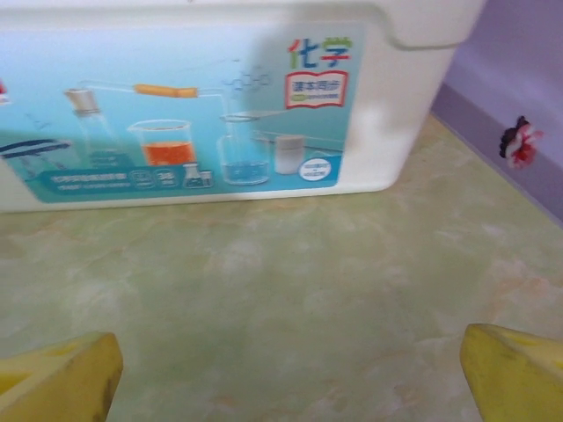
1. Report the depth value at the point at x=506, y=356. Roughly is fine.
It's about 75 mm away.
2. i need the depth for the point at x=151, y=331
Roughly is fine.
Looks like 169 mm.
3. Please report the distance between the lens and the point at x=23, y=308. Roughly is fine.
Depth: 176 mm.
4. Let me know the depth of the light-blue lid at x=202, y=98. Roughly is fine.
Approximately 160 mm.
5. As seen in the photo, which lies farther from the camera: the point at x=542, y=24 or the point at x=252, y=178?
Looks like the point at x=542, y=24.
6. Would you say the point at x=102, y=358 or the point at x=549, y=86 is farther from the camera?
The point at x=549, y=86 sits farther back.
